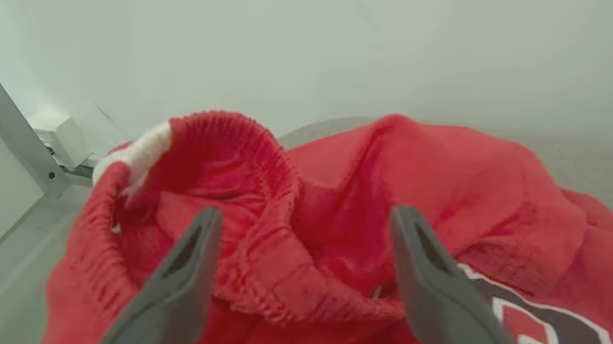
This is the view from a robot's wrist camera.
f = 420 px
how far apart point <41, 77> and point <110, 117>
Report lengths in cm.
13.2 cm
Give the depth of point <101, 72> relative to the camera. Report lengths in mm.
620 mm
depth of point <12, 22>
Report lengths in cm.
62.6 cm
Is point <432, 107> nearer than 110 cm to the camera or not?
yes
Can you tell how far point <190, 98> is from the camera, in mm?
588 mm
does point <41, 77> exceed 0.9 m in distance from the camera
no
